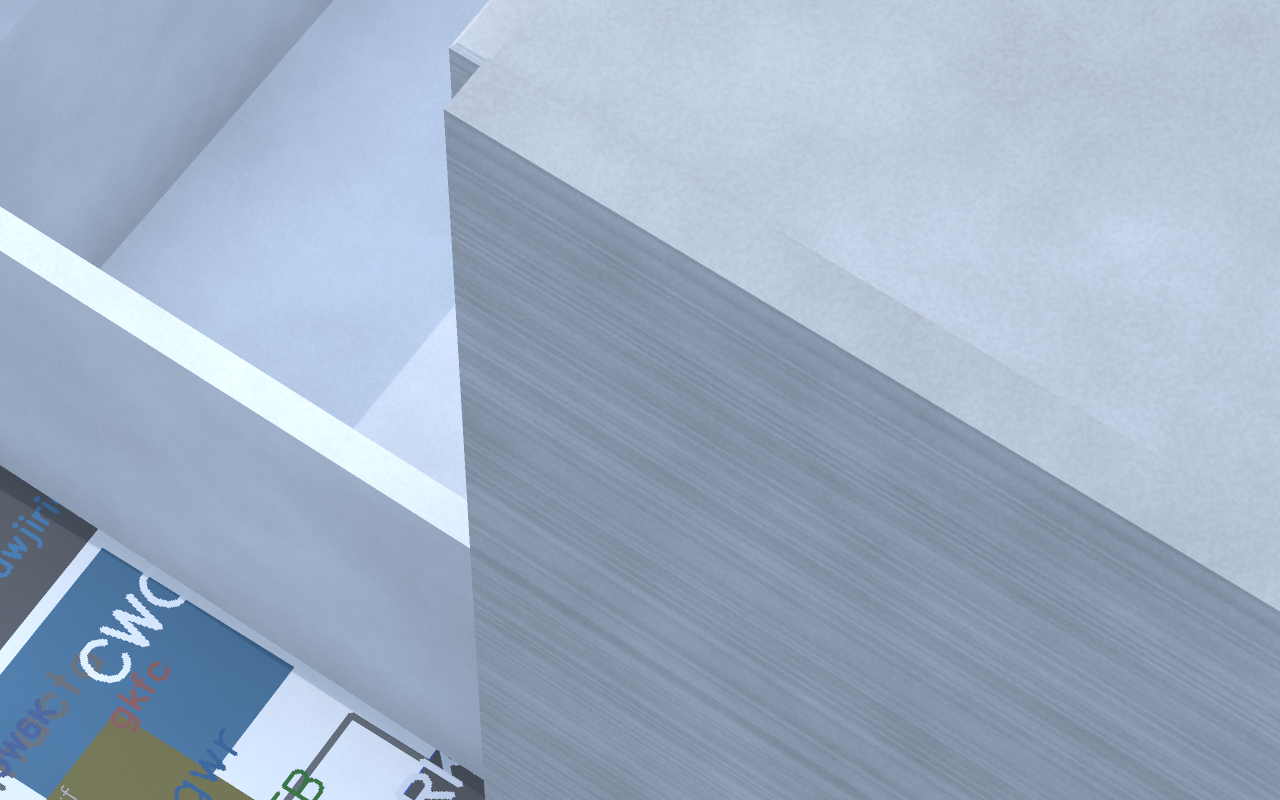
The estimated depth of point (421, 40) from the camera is 958 mm.
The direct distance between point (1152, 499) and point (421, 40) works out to 432 mm.
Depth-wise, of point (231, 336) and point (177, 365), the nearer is point (177, 365).
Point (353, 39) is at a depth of 958 mm.
